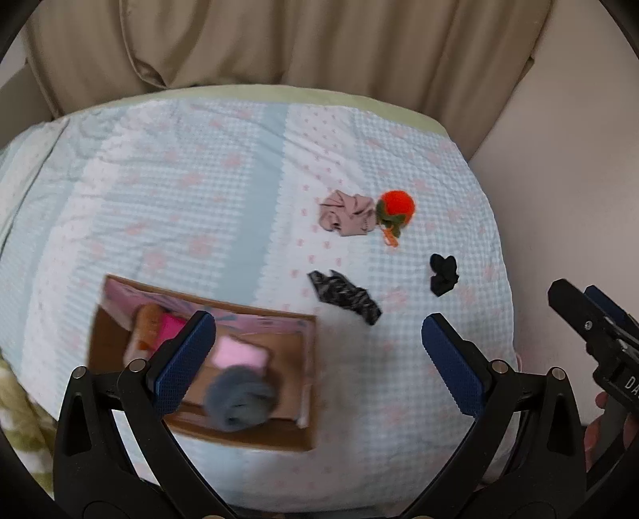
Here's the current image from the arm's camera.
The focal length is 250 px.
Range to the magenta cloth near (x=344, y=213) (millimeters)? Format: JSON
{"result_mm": 465}

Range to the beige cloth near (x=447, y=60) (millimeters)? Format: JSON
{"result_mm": 583}

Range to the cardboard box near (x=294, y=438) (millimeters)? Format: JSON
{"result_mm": 251}

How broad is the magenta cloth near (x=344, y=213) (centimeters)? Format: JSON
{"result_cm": 7.9}

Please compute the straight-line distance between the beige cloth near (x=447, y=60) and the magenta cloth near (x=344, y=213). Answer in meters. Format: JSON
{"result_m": 0.722}

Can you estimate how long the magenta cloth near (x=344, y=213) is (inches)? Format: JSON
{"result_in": 4.5}

